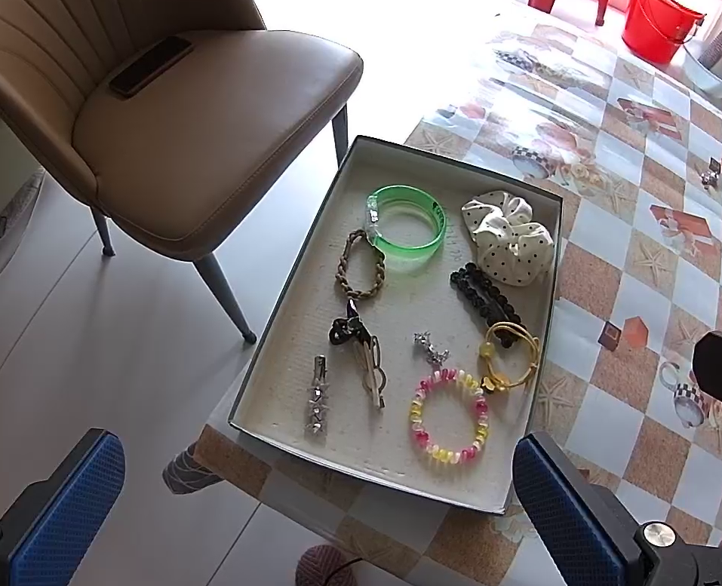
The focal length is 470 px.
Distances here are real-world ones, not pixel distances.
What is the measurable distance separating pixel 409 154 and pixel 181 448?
0.749m

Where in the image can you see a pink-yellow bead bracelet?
(451, 413)

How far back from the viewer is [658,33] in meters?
1.336

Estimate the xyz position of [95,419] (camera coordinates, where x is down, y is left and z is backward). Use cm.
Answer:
(27.9, 57.7, -87.5)

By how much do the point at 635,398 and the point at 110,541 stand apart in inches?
37.87

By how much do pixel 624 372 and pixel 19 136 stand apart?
785 mm

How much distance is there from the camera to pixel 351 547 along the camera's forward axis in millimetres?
318

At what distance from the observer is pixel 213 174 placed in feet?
1.987

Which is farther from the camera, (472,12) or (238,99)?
(472,12)

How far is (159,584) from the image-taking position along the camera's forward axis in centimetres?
73.7

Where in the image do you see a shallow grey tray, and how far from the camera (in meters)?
[296,306], 0.381 meters

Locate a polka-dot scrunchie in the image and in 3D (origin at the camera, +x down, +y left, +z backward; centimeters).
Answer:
(507,238), at (-4.6, -12.6, -38.5)

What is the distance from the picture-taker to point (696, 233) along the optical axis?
0.444 m

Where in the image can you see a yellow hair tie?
[511, 354]

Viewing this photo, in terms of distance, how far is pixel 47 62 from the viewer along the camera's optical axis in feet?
1.946

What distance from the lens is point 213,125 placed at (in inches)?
25.41

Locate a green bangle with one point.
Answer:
(404, 231)

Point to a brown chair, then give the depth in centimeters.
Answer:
(161, 87), 68.7 centimeters

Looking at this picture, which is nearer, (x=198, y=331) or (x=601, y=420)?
(x=601, y=420)

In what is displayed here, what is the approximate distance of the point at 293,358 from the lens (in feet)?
1.200

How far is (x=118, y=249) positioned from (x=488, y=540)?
1.071 metres

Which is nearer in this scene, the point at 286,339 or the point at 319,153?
the point at 286,339

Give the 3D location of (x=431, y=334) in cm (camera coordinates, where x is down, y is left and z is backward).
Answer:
(3.4, -5.8, -37.8)
